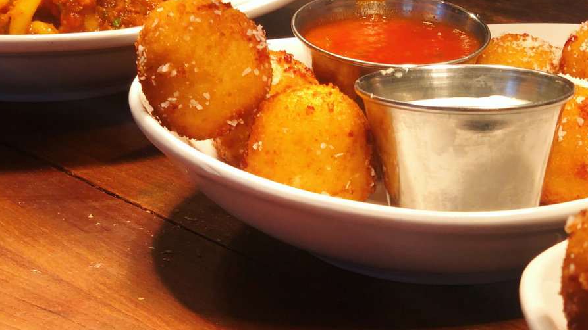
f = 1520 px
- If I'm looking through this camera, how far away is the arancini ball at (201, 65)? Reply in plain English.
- The distance from the camera to the arancini ball at (201, 65) is 45.4 cm.
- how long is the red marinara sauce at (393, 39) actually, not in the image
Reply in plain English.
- The longest visible dimension of the red marinara sauce at (393, 39) is 6.1 cm.
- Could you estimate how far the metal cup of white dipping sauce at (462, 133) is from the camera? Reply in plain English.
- Judging by eye, the metal cup of white dipping sauce at (462, 133) is 43.1 cm from the camera.
